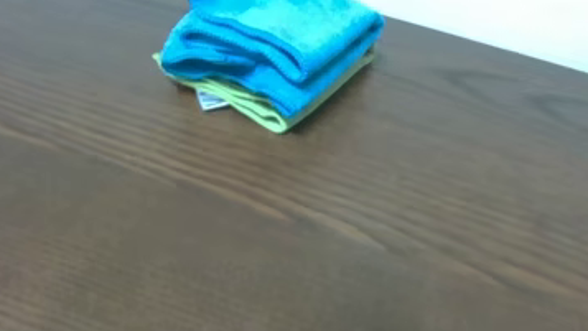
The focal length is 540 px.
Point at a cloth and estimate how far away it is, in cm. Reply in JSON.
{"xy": [274, 33], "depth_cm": 35.1}
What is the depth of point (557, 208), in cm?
38.5
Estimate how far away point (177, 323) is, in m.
0.262
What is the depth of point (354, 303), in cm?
29.1
